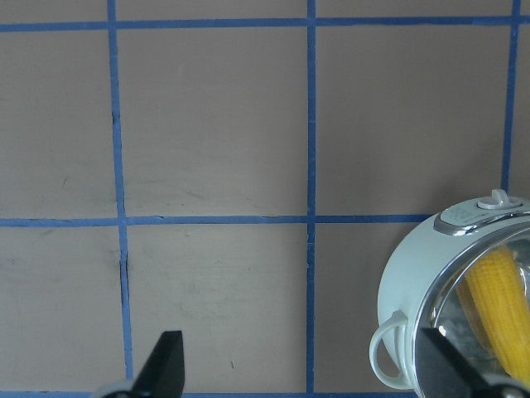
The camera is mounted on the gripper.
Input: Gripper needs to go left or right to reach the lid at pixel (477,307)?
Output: Right.
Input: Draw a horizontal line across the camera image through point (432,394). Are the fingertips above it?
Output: Yes.
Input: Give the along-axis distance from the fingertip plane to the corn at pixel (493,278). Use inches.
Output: About 9 inches.
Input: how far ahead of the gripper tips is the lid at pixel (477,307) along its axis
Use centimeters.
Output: 25 centimeters along the approach axis.
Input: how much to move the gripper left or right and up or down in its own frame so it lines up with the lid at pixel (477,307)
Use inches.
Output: Move the gripper 9 inches right and 3 inches down.
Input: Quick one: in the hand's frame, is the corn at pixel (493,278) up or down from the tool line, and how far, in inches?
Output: The gripper should go 2 inches down.
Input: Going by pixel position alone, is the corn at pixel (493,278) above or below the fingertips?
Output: The corn at pixel (493,278) appears above the fingertips in the picture.
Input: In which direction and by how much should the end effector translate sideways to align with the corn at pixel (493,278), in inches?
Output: Around 9 inches right.
